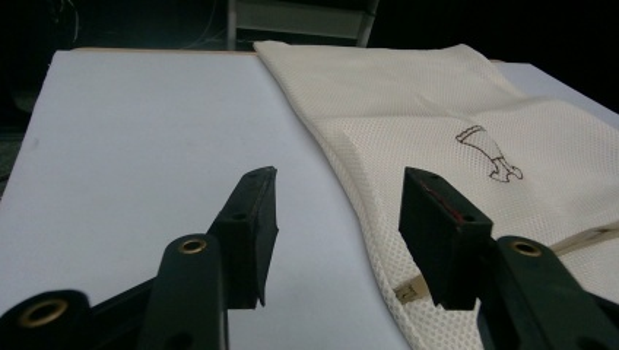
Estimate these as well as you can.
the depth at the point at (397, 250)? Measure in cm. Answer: Roughly 23 cm from the viewpoint.
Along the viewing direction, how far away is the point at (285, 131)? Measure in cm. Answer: Maybe 31 cm.
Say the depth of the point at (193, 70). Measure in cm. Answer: It's about 36 cm away.
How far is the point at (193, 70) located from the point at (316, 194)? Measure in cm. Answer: About 22 cm.
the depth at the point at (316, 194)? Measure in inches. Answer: Close to 10 in.
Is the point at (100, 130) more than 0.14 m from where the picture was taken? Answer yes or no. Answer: yes
